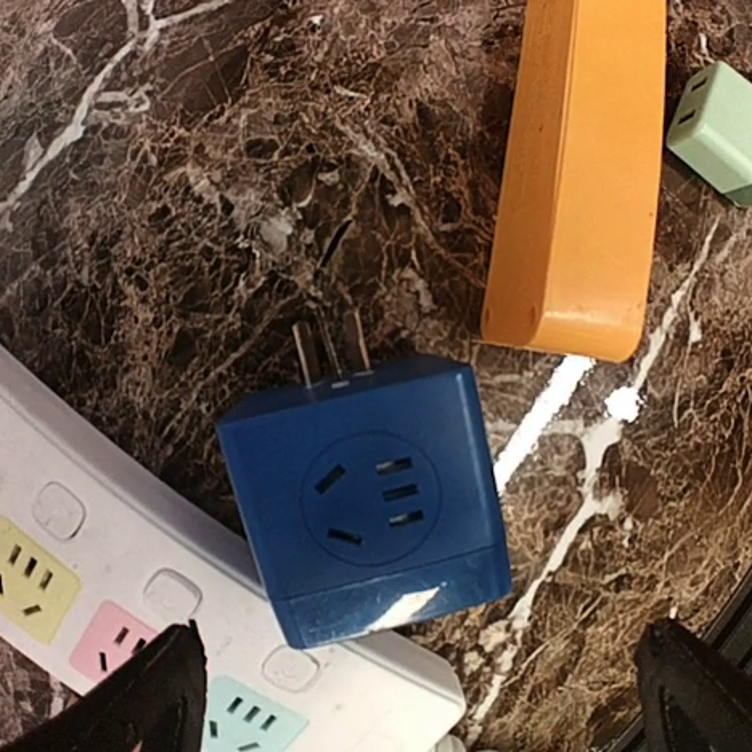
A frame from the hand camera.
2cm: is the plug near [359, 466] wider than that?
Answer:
yes
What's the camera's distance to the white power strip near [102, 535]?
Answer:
about 13.6cm
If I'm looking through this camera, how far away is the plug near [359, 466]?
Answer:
about 11.7cm
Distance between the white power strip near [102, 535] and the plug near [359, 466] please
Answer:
about 8.4cm
